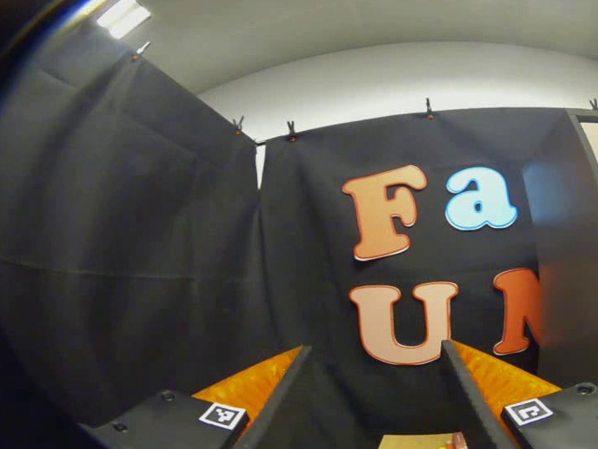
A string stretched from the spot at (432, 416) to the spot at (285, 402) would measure 34.2 inches.
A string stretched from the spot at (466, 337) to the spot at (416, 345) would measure 5.8 inches.
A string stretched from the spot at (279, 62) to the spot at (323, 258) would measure 76.8 inches.
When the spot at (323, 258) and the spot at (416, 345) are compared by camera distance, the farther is the spot at (323, 258).
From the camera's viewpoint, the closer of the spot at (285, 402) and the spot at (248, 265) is the spot at (285, 402).
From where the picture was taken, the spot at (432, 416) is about 22.4 inches away.
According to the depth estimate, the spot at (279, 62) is 73.3 inches from the camera.
